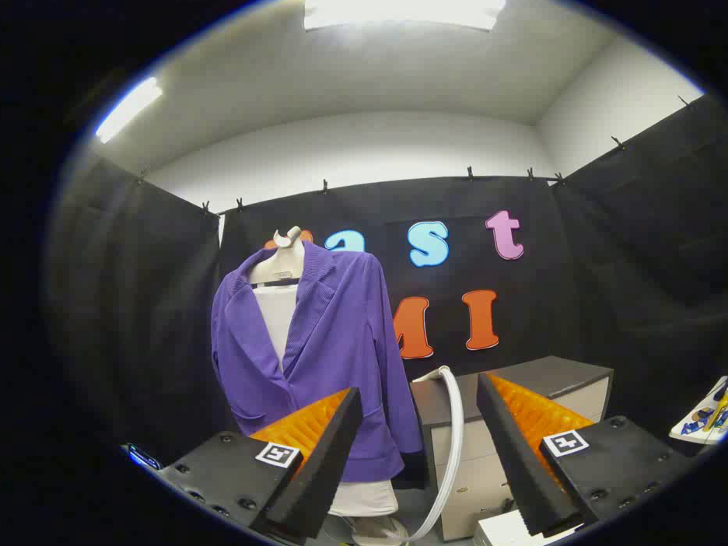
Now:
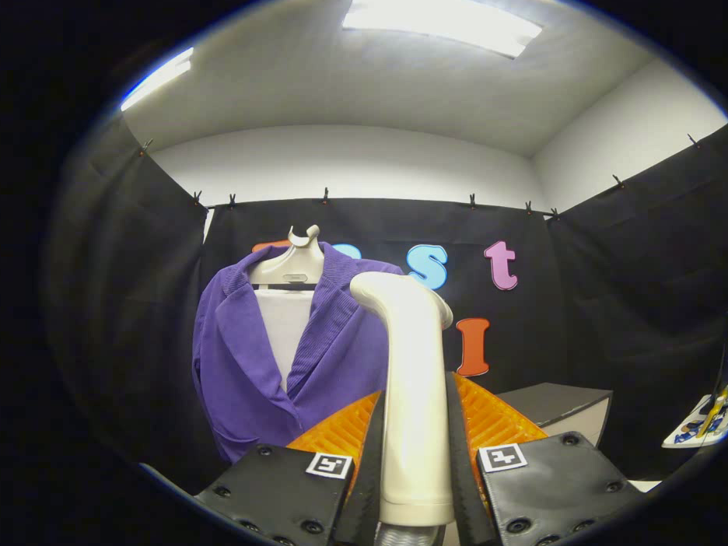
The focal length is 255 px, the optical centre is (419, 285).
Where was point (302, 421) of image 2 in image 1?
[295, 396]
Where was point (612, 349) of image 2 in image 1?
[626, 318]
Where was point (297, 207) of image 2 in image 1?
[301, 201]
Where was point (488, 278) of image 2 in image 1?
[492, 249]
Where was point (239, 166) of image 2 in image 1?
[243, 169]
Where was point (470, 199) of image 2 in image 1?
[468, 172]
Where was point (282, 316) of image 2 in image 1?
[276, 309]
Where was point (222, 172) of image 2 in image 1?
[226, 178]
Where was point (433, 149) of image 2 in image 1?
[431, 125]
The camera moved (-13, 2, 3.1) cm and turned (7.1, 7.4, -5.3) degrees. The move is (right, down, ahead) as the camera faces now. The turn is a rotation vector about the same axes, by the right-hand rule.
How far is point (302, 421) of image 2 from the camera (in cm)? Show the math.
Match in image 1: (295, 396)
Lens distortion: too large to triangulate
Depth by eye: about 31.0 cm
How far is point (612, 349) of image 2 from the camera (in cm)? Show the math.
Match in image 1: (626, 318)
Lens distortion: too large to triangulate
Depth by eye: about 99.8 cm
